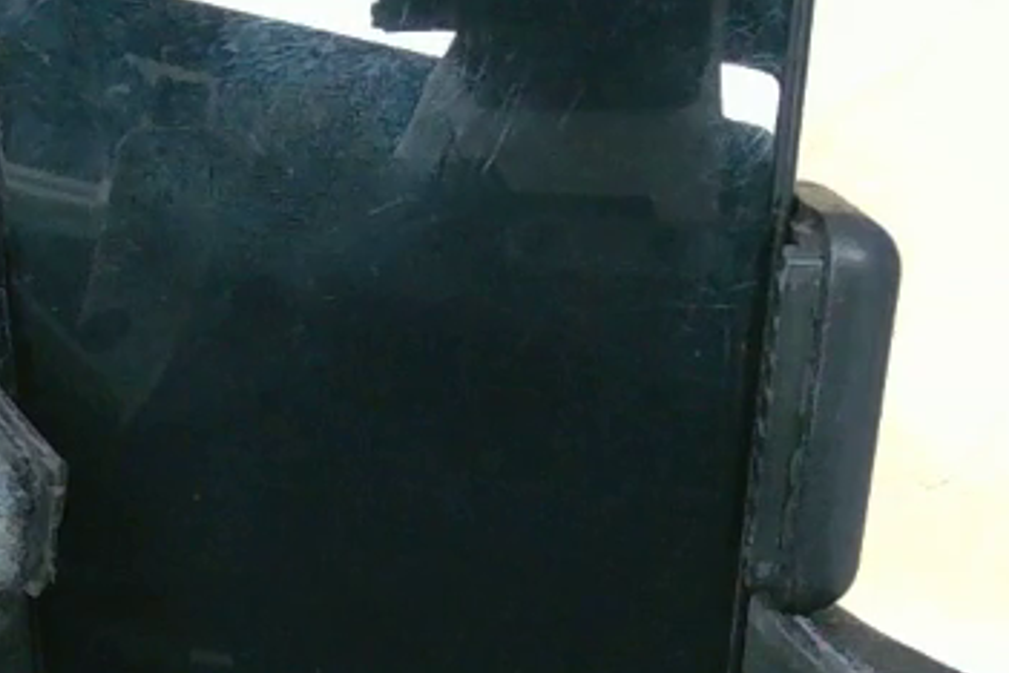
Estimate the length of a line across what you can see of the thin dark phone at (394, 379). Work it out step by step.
True size ≈ 6.7 cm
Endpoints: (18, 379), (754, 379)
Size in pixels = 754 − 18 = 736 px
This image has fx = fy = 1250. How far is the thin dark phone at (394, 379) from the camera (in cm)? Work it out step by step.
Distance = focal length × true size ÷ size in pixels = 1250 × 6.7 ÷ 736 = 11.4 cm
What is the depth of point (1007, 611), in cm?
31.1
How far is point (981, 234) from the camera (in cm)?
32.0
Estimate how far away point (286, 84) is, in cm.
10.7
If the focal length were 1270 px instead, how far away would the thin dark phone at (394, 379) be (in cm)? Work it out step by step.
Distance = focal length × true size ÷ size in pixels = 1270 × 6.7 ÷ 736 = 11.6 cm
